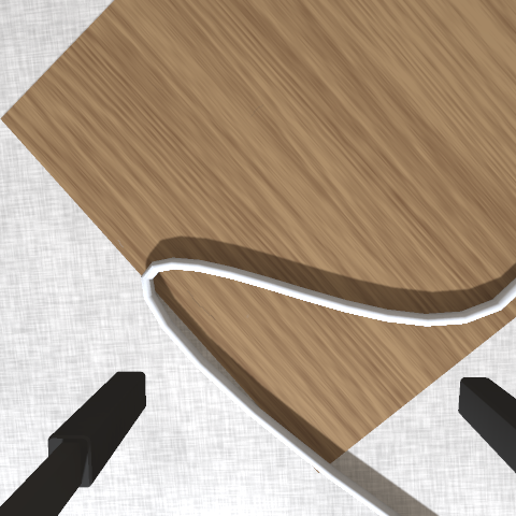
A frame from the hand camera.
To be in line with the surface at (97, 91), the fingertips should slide 10.9 centimeters to the left.
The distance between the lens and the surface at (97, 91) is 20.5 centimeters.
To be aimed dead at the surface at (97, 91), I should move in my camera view up.
